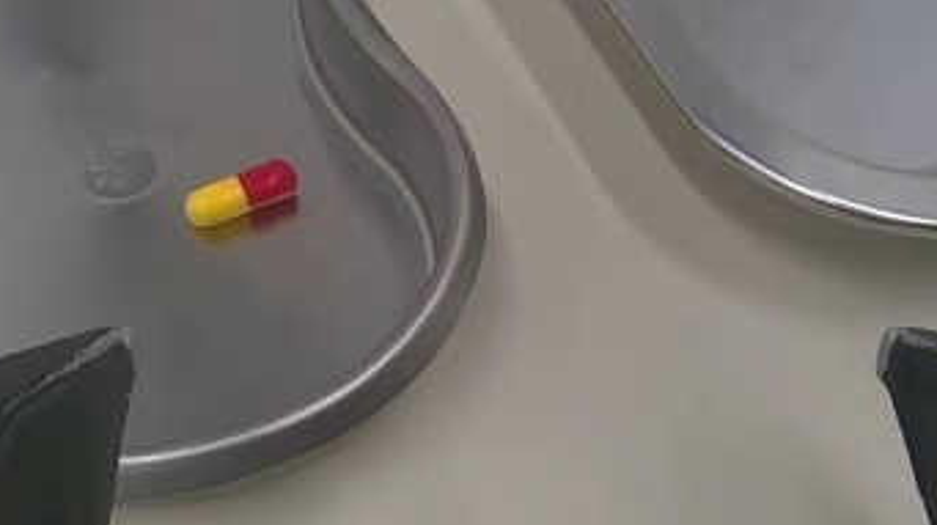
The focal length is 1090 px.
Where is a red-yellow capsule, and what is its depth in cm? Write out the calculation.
Position in the image: (270, 180)
Endpoints: (186, 215), (294, 173)
Size in pixels = sqrt((294 - 186)^2 + (215 - 173)^2) = 116 px
Physical size: about 2.1 cm
Depth = focal length * physical size / size in pixels = 1090 * 2.1 / 116 = 19.7 cm
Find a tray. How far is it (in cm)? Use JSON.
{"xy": [59, 1], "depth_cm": 22.9}
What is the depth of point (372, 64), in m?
0.194
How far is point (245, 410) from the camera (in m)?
0.177
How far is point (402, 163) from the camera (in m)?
0.200
